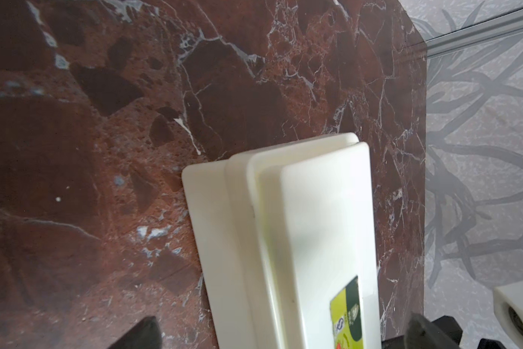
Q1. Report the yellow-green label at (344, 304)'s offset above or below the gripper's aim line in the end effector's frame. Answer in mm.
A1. Move 28 mm down.

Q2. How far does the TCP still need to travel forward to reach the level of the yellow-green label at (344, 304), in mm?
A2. About 33 mm, forward only.

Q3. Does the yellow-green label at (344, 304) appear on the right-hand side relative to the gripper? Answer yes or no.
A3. yes

